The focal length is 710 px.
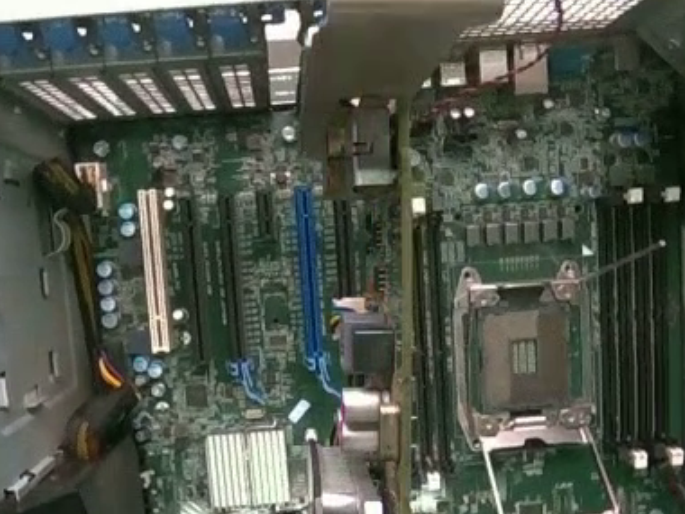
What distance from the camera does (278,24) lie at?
0.28 meters

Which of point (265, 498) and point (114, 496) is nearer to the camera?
point (114, 496)

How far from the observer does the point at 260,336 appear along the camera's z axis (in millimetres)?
385

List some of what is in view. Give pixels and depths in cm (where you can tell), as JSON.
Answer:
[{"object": "gpu", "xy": [388, 27]}, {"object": "open silver processor socket", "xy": [525, 361], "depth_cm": 39.6}]

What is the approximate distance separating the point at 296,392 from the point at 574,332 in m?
0.16

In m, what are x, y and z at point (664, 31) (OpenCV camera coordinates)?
(0.143, -0.100, 0.333)

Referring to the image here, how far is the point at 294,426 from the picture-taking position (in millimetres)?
386

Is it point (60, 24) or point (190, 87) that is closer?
point (60, 24)

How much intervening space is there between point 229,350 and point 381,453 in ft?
0.85

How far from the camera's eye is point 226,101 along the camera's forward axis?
0.36 m

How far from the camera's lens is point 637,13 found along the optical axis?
0.34 m

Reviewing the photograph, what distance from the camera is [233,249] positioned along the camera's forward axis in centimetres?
37.8

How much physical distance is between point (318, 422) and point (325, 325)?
55 millimetres

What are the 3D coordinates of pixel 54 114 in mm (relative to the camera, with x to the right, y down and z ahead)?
(-139, -69, 343)

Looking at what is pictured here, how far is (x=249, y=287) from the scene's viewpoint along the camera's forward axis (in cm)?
38.5

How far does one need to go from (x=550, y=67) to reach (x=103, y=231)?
0.832 feet

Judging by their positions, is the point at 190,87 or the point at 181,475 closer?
the point at 190,87

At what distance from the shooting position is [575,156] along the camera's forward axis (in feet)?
1.31
